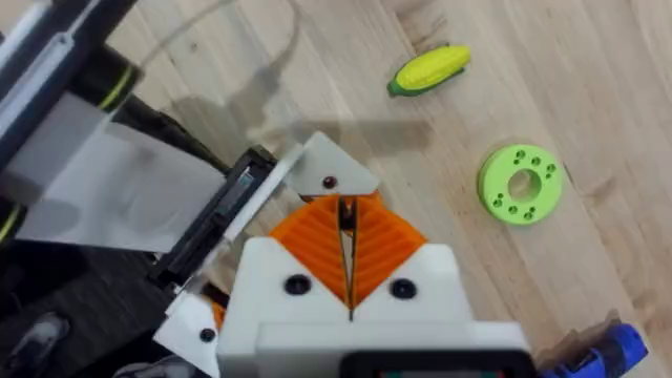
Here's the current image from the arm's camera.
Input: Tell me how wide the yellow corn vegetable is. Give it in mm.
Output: 35 millimetres
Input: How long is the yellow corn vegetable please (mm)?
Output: 91 millimetres
